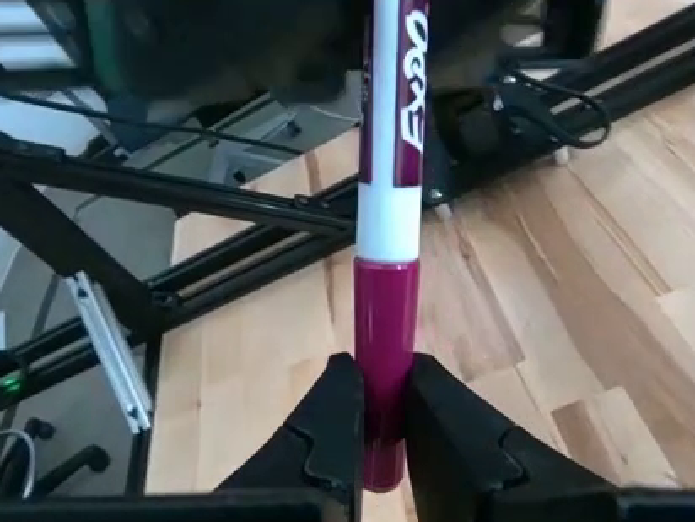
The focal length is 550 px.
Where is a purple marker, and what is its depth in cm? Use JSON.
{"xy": [397, 44], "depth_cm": 8.1}
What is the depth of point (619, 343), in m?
0.340
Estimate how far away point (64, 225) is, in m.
0.471
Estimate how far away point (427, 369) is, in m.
0.097
